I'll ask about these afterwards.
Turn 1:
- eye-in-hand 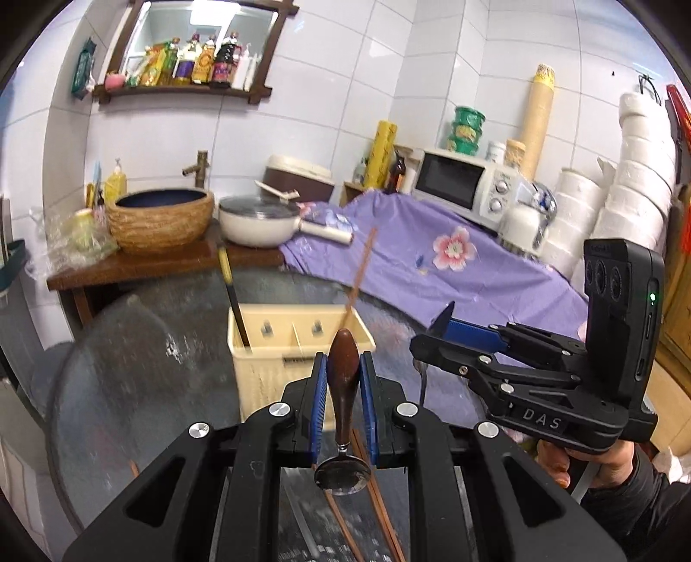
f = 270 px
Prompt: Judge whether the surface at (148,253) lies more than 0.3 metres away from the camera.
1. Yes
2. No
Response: 1

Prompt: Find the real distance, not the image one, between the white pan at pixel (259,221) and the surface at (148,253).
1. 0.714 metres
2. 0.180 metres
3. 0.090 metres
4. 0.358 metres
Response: 4

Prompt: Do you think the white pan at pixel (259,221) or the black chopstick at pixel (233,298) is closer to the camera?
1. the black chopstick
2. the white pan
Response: 1

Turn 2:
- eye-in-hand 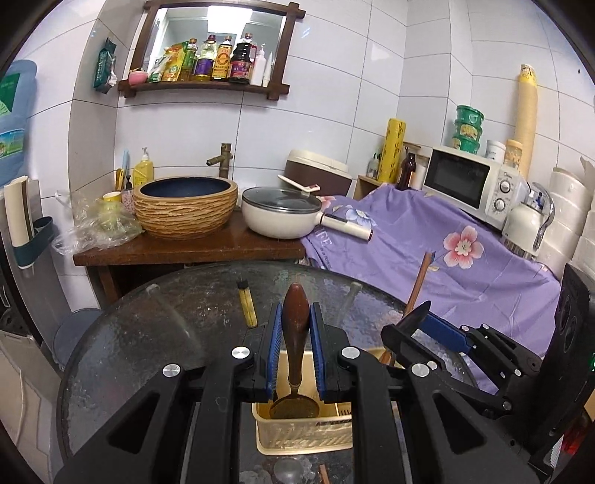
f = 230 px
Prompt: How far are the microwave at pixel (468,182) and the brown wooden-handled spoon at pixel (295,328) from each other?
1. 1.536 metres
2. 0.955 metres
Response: 2

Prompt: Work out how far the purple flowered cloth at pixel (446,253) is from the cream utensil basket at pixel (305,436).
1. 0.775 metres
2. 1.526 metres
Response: 1

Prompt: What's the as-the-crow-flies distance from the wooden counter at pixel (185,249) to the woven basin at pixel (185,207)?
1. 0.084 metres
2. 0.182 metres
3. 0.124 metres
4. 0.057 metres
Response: 3

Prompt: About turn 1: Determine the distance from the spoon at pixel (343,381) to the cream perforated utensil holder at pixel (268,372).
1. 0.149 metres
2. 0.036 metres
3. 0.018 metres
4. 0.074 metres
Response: 1

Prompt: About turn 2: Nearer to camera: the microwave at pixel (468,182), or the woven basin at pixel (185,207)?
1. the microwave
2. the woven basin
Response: 2

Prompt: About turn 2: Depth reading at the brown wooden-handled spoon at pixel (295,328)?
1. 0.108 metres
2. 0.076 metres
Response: 1

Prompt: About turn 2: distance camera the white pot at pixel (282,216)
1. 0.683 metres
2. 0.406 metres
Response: 1

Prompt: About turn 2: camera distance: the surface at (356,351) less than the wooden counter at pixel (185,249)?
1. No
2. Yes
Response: 2

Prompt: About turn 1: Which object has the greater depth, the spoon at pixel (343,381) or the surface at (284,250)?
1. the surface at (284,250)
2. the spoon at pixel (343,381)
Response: 1

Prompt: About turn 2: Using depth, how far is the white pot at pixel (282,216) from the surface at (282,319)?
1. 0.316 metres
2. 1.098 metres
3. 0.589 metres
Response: 3

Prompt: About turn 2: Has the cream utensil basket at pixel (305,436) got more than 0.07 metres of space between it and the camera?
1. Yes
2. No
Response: 1

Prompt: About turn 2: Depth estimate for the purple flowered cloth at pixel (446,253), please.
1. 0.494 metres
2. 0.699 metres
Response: 2

